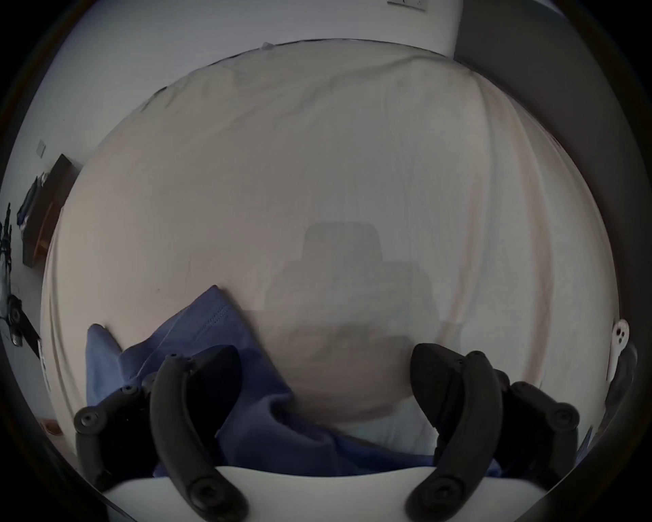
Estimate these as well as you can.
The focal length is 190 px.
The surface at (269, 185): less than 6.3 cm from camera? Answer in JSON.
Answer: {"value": false}
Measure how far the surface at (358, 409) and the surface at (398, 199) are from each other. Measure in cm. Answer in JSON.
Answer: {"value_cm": 12.3}
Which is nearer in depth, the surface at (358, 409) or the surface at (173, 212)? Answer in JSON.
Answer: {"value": "surface at (358, 409)"}
